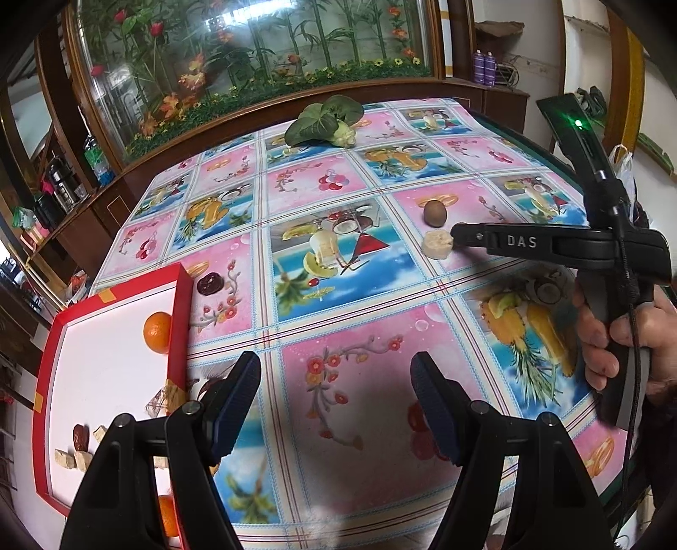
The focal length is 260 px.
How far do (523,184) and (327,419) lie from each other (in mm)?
372

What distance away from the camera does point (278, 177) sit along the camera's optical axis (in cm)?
36.1

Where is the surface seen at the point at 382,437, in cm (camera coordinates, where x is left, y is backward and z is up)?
(-2.8, -13.7, -9.2)

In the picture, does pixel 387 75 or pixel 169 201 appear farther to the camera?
pixel 387 75

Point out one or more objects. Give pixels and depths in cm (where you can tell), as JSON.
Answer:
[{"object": "red tray", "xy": [178, 322], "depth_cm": 19.1}, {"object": "dark date", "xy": [79, 437]}, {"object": "orange", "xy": [158, 332], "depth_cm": 17.3}]

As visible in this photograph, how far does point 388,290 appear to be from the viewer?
0.674 ft

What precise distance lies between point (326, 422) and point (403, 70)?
59.72 inches

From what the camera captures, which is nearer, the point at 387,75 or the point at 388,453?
the point at 388,453

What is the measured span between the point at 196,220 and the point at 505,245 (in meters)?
0.37

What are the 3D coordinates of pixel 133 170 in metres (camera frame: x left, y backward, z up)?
(1.050, -0.945, 0.598)

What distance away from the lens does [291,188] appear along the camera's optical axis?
0.33 m

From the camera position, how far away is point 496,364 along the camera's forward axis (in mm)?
150

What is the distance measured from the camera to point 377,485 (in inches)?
4.65

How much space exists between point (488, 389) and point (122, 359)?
31.8 centimetres

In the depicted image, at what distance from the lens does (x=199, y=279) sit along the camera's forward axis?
0.822ft

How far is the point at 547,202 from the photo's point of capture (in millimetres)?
248

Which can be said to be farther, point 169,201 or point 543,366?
point 169,201

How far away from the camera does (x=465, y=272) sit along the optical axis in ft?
0.67
